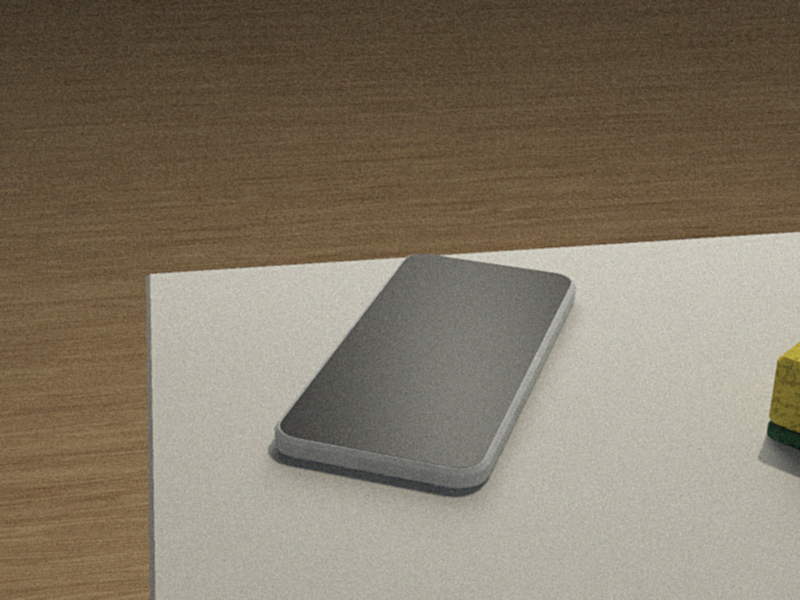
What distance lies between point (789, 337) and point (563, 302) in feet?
0.296

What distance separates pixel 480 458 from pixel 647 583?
0.073 metres

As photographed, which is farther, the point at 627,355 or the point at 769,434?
the point at 627,355

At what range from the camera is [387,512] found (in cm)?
45.0

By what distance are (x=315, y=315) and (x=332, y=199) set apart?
1.686 metres

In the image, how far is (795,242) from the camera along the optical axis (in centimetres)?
63.8

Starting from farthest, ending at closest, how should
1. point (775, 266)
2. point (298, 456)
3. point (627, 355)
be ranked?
point (775, 266), point (627, 355), point (298, 456)

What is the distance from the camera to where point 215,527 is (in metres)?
0.442

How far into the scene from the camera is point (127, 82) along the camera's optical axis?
108.84 inches

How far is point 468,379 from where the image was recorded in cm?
50.9

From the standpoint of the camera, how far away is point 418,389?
50.3 cm

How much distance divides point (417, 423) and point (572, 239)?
5.442 ft

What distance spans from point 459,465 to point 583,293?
0.154 meters

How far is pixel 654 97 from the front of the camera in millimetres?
2706

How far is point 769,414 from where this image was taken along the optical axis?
0.487 metres

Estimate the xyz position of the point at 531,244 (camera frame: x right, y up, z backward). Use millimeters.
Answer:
(197, 83, -2099)

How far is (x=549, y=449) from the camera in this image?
48.3 cm

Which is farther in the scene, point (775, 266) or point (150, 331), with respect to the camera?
point (775, 266)

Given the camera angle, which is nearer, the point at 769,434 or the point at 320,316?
the point at 769,434

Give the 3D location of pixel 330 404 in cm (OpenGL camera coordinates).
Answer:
(-2.4, -3.7, -49.3)

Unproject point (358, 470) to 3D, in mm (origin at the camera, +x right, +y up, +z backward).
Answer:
(-14, -57, -470)

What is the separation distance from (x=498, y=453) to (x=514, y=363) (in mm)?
54

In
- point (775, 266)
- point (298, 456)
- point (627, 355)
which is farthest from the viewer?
point (775, 266)
